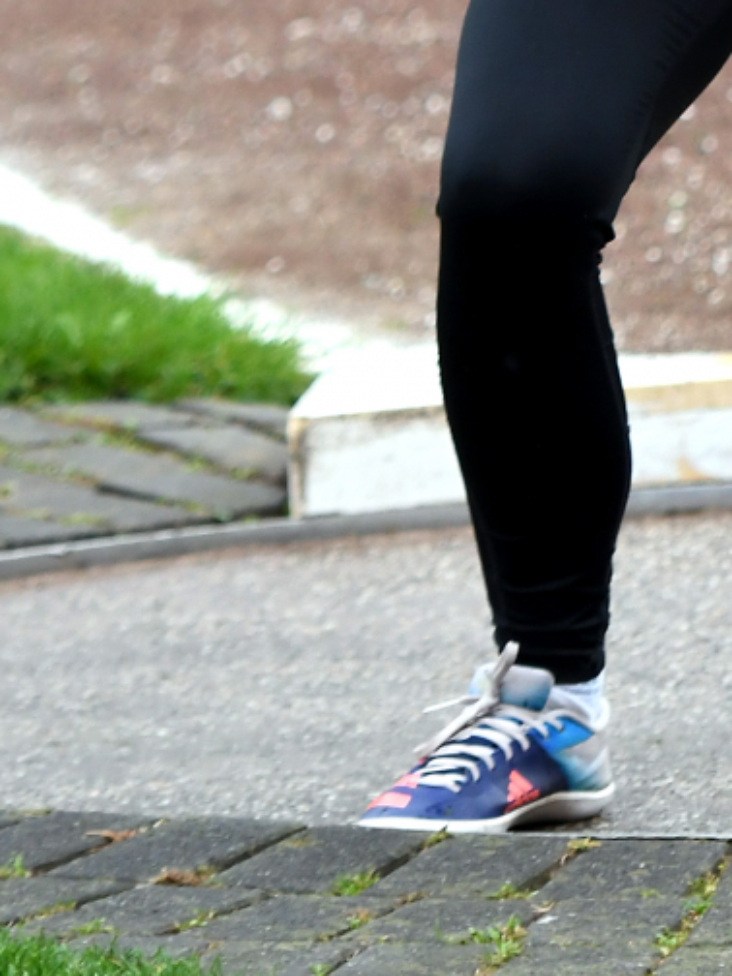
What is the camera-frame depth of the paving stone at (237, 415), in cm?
1004.7
